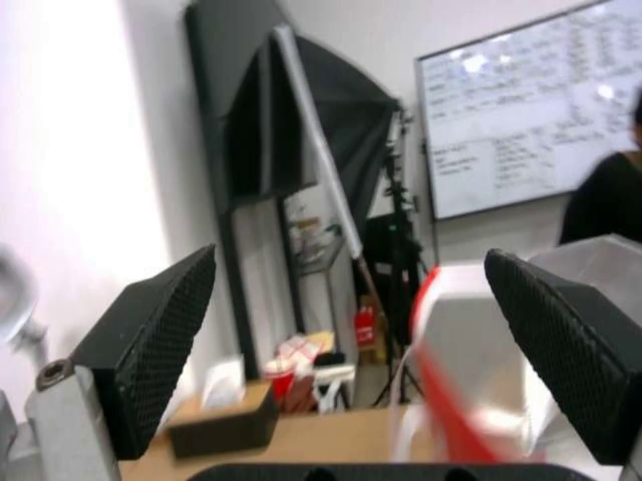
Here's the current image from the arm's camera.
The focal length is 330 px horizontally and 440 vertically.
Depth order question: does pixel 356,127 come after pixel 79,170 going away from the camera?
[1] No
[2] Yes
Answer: [2] Yes
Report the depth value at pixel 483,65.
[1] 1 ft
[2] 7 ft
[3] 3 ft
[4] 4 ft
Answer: [2] 7 ft
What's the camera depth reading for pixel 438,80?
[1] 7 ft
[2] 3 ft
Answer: [1] 7 ft
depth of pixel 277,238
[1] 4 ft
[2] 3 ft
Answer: [1] 4 ft
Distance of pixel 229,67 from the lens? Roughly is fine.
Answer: 3 ft
